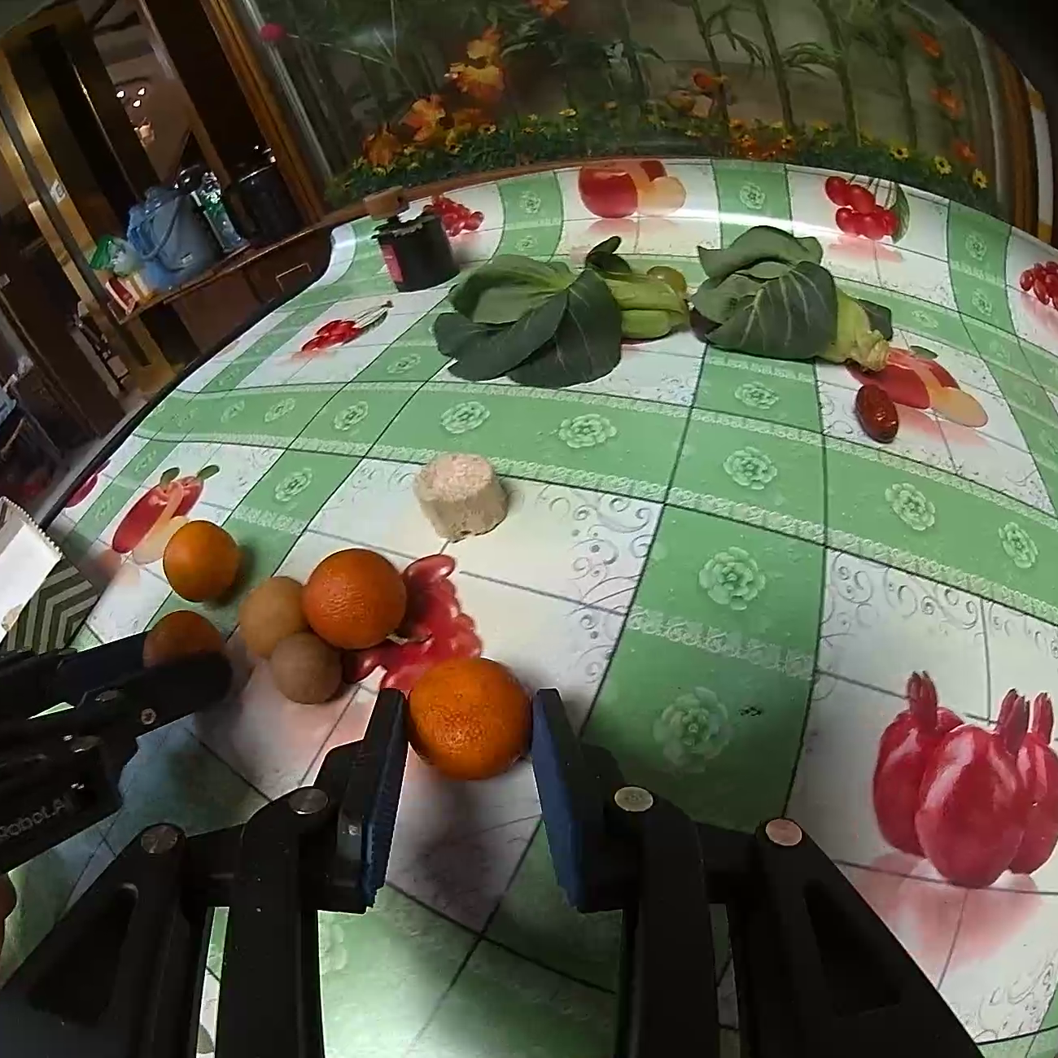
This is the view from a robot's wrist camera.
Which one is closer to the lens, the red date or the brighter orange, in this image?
The brighter orange.
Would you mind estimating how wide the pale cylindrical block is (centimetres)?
About 2.9 centimetres.
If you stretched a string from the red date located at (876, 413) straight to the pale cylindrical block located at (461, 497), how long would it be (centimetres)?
About 17.5 centimetres.
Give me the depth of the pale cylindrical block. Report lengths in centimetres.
About 16.4 centimetres.
